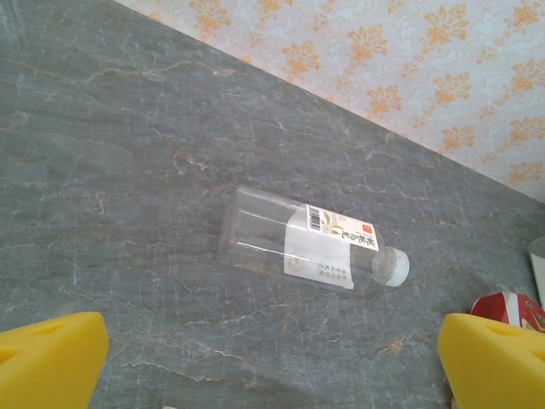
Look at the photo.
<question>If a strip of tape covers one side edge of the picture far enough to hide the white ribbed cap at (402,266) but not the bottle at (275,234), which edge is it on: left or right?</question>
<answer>right</answer>
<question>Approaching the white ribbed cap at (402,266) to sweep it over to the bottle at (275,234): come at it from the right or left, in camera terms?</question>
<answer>right</answer>
